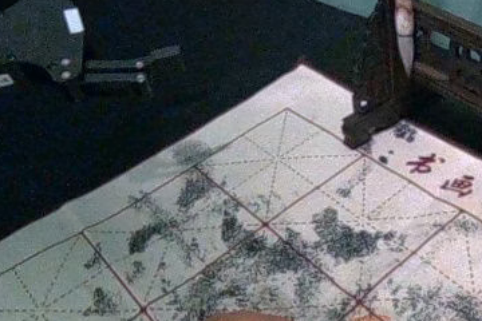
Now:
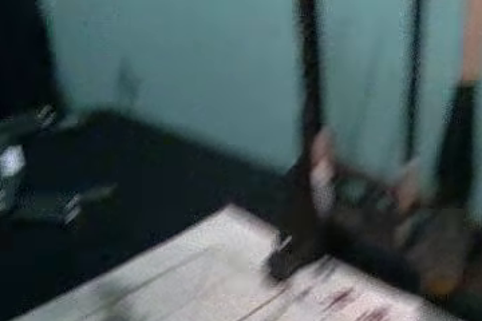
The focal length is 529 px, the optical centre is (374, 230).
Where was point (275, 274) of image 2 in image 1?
[354, 137]
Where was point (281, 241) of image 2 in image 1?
[360, 100]
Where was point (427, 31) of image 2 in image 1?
out of view
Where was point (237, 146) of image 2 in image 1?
out of view
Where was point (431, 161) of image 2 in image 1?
out of view
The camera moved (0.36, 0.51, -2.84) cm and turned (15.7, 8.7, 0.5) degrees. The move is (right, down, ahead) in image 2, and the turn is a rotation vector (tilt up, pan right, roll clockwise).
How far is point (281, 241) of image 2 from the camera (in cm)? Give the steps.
In image 1: (360, 100)
Lens distortion: small
With the camera's turn undone = (360, 100) rotated by (-15.7, -8.7, -0.5) degrees = (279, 247)
Shift in y = 247 − 241 = 6 px, too small to triangulate
Estimated depth ≈ 43.7 cm
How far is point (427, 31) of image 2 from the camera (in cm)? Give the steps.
In image 1: out of view, so can't triangulate
Estimated depth ≈ 43.7 cm
